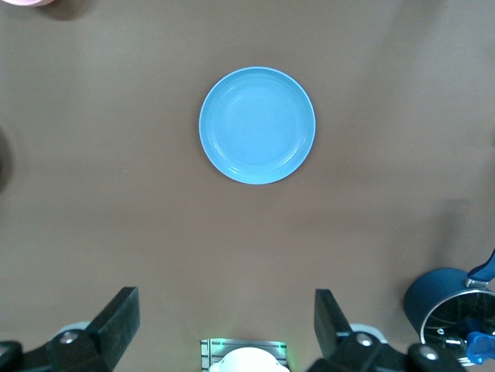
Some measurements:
Prompt: Up or down relative to the camera picture to get the arm pointing at the light blue plate seen at <257, 126>?
Response: Up, as the camera sees it.

Prompt: what's the forward distance to the light blue plate seen at <257, 126> from the fingertips along the tool axis
Use inches.
Response: 15.1 inches forward.

Prompt: Compute the lateral displacement of the light blue plate seen at <257, 126> from the center of the fingertips. Use inches.
Response: It comes to 1.2 inches to the right.

